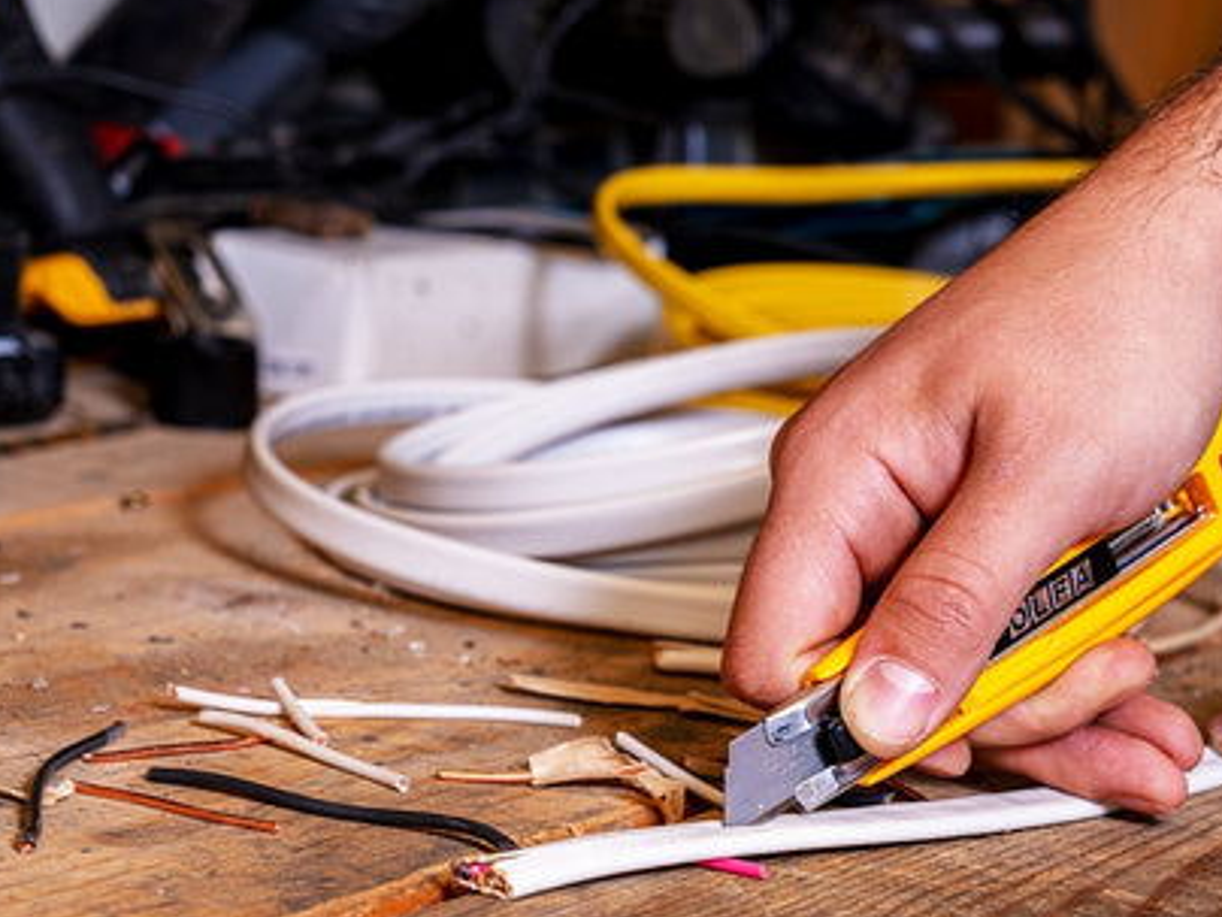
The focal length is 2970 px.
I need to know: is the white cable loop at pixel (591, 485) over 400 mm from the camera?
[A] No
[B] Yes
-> [B] Yes
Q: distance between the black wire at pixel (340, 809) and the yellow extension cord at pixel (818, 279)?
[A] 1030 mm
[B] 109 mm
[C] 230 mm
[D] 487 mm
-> [D] 487 mm
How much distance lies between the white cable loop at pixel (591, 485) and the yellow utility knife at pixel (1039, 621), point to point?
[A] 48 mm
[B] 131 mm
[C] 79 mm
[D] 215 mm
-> [D] 215 mm
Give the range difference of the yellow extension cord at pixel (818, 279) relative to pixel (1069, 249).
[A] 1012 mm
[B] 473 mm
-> [B] 473 mm
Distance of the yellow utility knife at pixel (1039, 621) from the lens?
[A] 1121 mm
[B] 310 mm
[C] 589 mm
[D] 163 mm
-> [C] 589 mm
